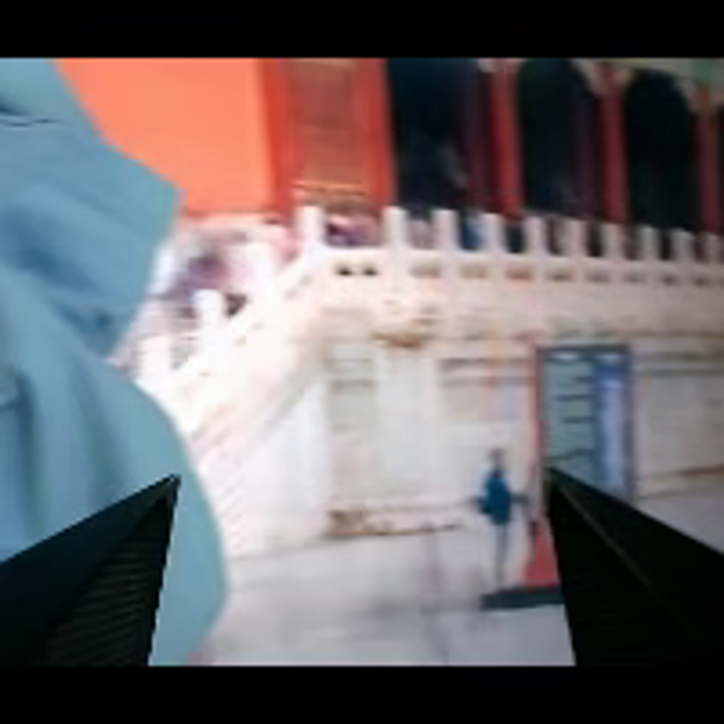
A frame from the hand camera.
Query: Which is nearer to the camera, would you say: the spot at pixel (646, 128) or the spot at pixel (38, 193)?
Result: The spot at pixel (38, 193)
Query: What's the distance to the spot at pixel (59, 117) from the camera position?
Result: 0.293 m
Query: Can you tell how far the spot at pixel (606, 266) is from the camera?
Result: 0.376 m
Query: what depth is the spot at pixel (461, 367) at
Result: 0.361 m
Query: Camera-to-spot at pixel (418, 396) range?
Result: 0.357 m
